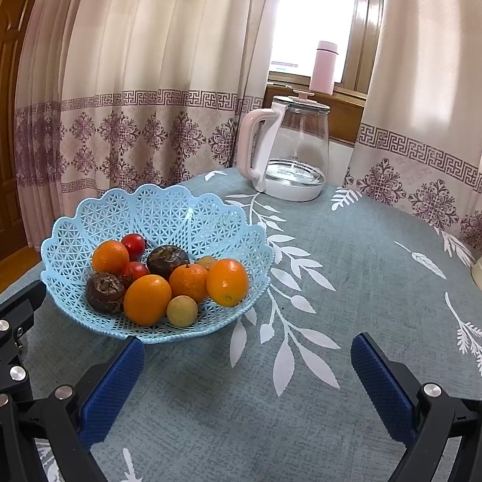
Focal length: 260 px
The orange near (227, 282) is roughly 3.4 centimetres across.
Of the two, the blue lattice basket and the kettle near (288, 167), the farther is the kettle.
